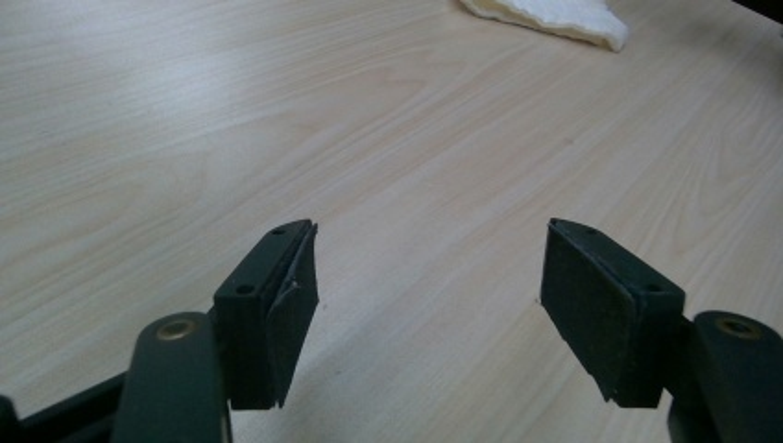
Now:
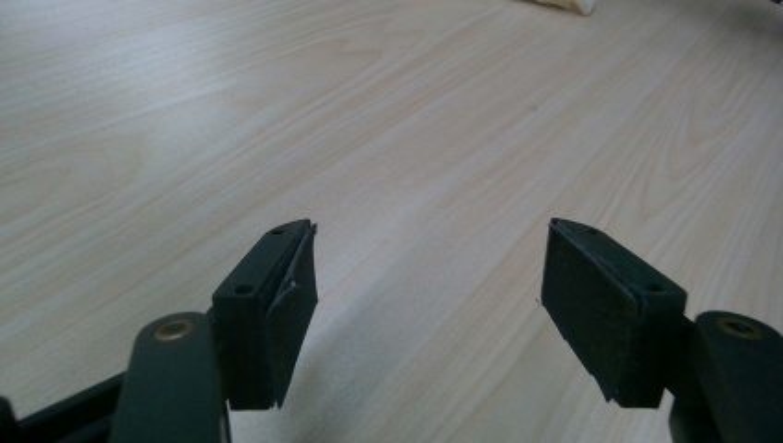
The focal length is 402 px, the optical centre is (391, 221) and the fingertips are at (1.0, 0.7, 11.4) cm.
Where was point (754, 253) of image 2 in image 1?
out of view
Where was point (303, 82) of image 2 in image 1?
[354, 108]
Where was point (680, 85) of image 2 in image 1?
[709, 123]
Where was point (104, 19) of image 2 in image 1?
[170, 43]
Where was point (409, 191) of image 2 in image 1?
[454, 217]
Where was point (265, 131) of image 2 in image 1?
[319, 155]
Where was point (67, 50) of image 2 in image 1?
[138, 71]
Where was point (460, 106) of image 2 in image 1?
[500, 136]
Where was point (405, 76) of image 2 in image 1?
[448, 106]
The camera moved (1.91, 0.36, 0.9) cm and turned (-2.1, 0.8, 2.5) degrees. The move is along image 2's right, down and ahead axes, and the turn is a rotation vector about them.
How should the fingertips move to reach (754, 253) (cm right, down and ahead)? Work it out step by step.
In image 1: out of view, so can't triangulate
Estimated depth ≈ 19.2 cm
Right of the camera ≈ 17.5 cm
Down from the camera ≈ 1.5 cm
From the fingertips = (right, down, depth) - fingertips = (17.5, 1.5, 19.2) - (1.0, 0.7, 11.4) = (16.5, 0.8, 7.8) cm
If I closed now, would that point be between the fingertips? no
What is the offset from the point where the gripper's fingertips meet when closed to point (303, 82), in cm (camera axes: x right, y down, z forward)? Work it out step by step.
In image 1: (354, 108)
Lens distortion: small
Corrected for the turn = (354, 108) rotated by (2.1, -0.8, -2.5) degrees = (343, 94)
Shift in x = 343 - 303 = 40 px
Pixels from centre = 343 - 391 = -48 px
Depth = (focal length * move right - pixels from centre * move ahead) / shift = (402 * 1.91 - (-48) * 0.9) / 40 = (767.82 - (-43.2)) / 40 = 811.02 / 40 = 20.3 cm
Right of the camera = (x - centre x) * depth / focal length = (303 - 391) * 20.3 / 402 = -4.4 cm
Down from the camera = (y - centre y) * depth / focal length = (82 - 221) * 20.3 / 402 = -7.0 cm
From the fingertips = (right, down, depth) - fingertips = (-4.4, -7.0, 20.3) - (1.0, 0.7, 11.4) = (-5.4, -7.7, 8.9) cm
If I closed now, would that point be between the fingertips? no
